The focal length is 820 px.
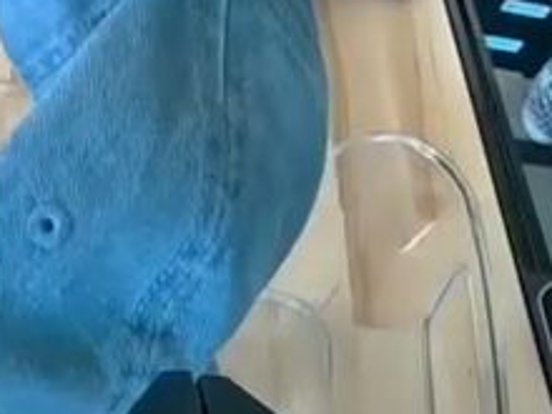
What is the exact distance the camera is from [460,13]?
1.878 ft

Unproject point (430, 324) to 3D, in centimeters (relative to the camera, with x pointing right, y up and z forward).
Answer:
(7.4, -5.8, 41.3)

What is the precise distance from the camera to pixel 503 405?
400 mm

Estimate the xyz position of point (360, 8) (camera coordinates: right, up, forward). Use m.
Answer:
(0.050, 0.124, 0.540)

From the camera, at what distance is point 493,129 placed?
51.4 cm

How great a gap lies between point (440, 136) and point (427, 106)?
23mm

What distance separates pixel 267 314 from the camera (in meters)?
0.38

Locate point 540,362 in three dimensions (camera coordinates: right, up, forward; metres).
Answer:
(0.128, -0.078, 0.422)

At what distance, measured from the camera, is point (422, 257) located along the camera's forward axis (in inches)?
17.21

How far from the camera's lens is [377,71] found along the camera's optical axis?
1.677 ft

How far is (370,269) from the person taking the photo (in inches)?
16.52

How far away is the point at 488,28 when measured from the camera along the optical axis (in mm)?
805

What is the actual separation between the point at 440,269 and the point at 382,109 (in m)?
0.11

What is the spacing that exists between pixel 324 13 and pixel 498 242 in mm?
177

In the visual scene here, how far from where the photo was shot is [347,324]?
39.6 centimetres
